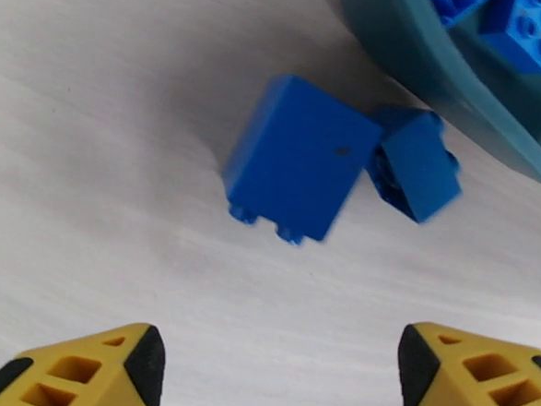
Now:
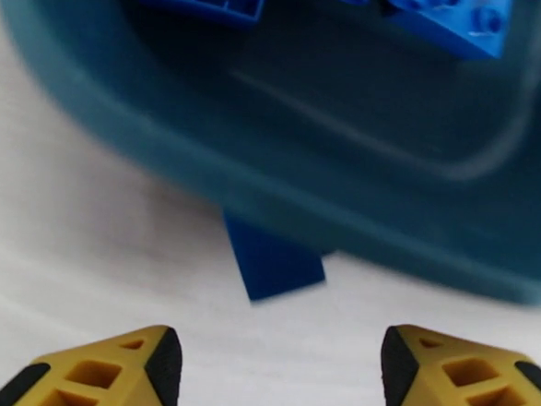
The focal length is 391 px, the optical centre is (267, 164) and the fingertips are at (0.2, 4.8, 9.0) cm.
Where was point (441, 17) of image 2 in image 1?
[522, 41]
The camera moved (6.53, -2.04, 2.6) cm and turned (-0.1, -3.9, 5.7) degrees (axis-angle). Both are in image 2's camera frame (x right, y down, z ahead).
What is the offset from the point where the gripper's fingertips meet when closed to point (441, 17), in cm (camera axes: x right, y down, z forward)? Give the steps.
In image 1: (522, 41)
Lens distortion: too large to triangulate
Depth ≈ 8.9 cm
Right of the camera ≈ 4.6 cm
Down from the camera ≈ -3.9 cm
Offset = (right, down, depth) − fingertips = (4.6, -3.9, 8.9) − (0.2, 4.8, 9.0) = (4.4, -8.7, -0.1) cm
Would the fingertips close on that exact spot? no
